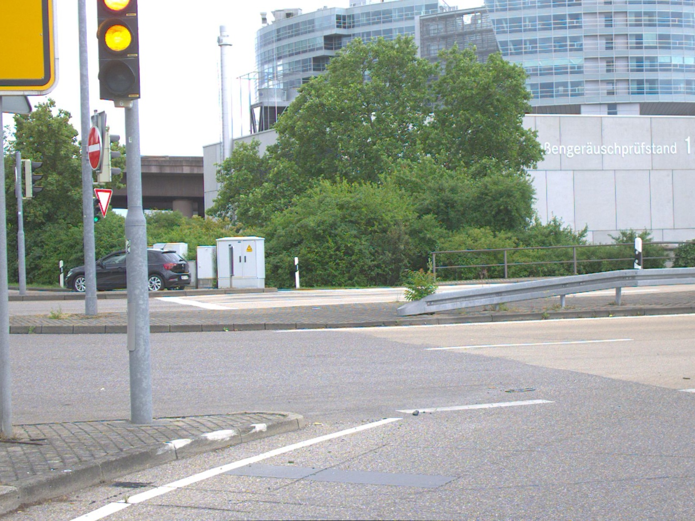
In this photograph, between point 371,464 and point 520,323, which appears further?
point 520,323

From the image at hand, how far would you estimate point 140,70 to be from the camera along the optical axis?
10.8 m

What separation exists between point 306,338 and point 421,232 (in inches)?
1195

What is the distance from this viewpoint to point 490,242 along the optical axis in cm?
5077

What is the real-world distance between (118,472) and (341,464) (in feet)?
5.37

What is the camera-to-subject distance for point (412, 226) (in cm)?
5129

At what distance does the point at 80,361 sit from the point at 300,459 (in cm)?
877

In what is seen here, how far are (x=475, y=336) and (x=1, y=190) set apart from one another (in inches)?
1772

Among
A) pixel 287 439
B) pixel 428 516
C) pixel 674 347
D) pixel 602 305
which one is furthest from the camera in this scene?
pixel 602 305

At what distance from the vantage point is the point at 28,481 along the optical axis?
8.44 m

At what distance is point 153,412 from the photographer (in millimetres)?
13340

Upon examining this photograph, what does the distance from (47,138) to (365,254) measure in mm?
14029

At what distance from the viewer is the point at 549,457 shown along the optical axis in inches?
404

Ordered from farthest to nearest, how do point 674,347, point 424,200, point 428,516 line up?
point 424,200
point 674,347
point 428,516

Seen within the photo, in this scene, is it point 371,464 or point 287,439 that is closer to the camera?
point 371,464

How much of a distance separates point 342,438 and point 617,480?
2789mm

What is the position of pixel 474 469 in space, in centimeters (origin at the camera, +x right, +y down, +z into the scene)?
(82, 134, 962)

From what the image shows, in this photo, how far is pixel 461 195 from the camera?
53652mm

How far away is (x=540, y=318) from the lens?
2527 centimetres

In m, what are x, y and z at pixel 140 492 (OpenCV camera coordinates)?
(-1.19, 1.33, 8.58)

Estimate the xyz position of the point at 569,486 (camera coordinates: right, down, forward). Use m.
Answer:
(1.33, 1.35, 8.96)

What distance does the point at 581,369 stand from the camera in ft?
54.6
